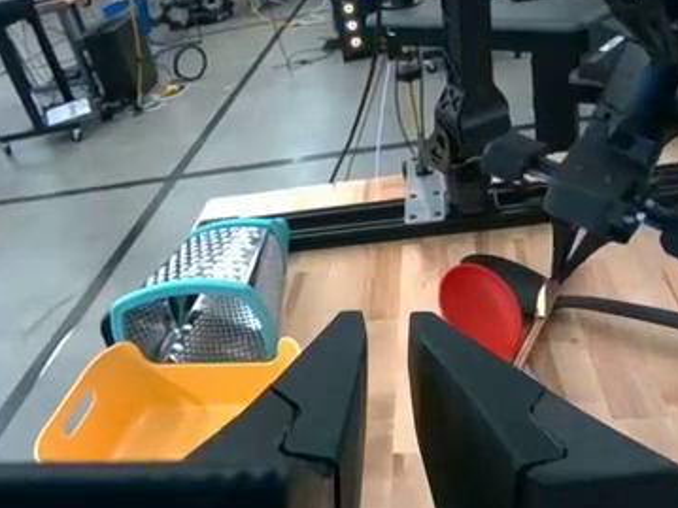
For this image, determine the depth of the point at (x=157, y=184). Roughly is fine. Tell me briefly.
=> 3.3 meters.
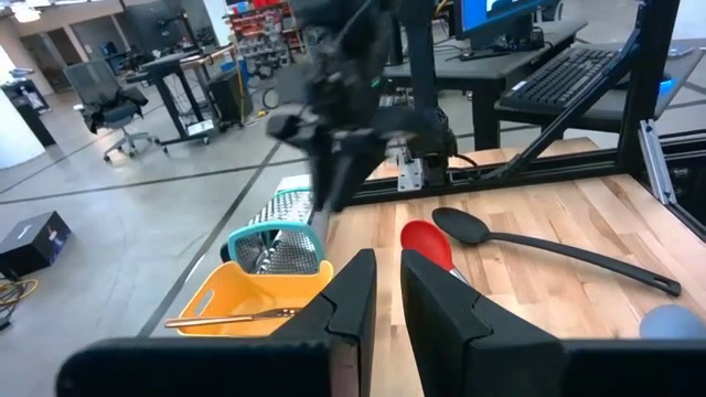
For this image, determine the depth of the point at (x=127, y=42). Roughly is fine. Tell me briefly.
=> 4.9 meters.
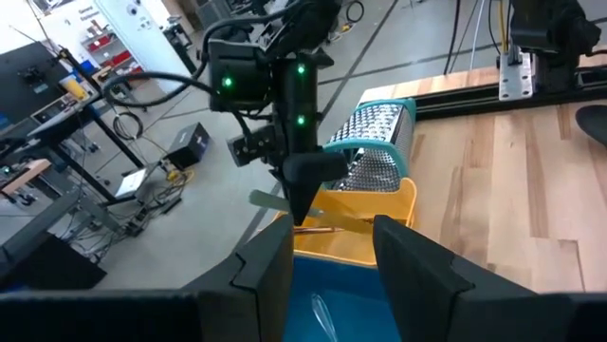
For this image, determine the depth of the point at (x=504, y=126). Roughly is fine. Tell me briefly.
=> 0.5 meters.
